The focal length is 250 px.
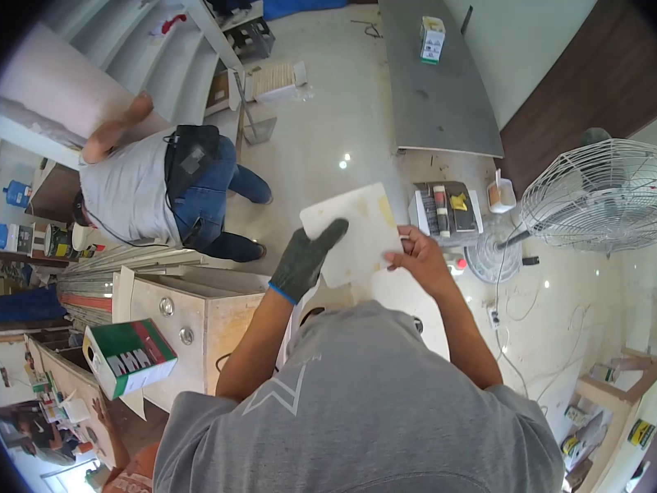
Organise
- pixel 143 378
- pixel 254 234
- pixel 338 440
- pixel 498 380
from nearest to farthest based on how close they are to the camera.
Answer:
pixel 338 440 → pixel 498 380 → pixel 143 378 → pixel 254 234

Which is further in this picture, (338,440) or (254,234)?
(254,234)

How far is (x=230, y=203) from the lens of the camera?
1.469 m

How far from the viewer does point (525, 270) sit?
1.158 m

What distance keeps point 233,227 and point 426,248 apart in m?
1.366

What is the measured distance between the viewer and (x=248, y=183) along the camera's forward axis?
131.0cm

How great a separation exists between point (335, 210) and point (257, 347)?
0.236 m

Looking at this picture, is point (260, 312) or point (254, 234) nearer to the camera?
point (260, 312)

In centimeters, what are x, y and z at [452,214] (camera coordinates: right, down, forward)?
(56.2, -15.0, 104.9)

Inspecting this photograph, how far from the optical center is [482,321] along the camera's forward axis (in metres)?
1.199

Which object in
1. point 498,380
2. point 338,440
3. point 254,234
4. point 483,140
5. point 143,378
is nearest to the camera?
point 338,440

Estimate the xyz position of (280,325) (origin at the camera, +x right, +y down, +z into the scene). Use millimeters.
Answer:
(-73, 118, 364)

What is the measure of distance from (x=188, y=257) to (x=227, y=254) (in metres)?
0.581

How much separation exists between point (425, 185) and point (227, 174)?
2.877ft

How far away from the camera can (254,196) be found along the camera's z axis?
4.536ft

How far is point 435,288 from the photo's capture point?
0.367 metres

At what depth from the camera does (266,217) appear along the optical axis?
4.853ft

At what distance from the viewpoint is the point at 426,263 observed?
1.213ft

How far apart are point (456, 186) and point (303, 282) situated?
103.0 cm

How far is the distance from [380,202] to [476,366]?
31.1cm

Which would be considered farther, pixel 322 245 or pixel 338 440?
pixel 322 245

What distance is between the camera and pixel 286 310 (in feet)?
1.199

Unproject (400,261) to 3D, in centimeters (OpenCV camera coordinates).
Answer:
(11.1, 2.3, 38.1)
